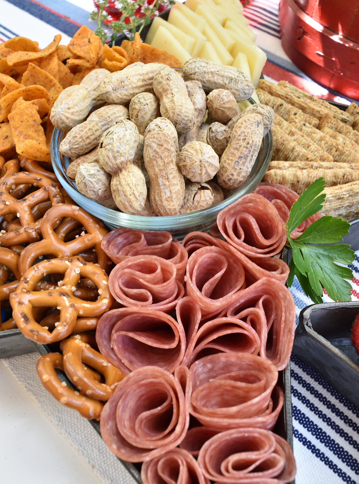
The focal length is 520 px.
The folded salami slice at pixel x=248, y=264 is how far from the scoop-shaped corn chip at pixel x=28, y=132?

roughly 151 mm

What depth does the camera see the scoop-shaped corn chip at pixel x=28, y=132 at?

roughly 302 mm

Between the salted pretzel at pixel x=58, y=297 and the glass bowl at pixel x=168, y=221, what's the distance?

roughly 67 mm

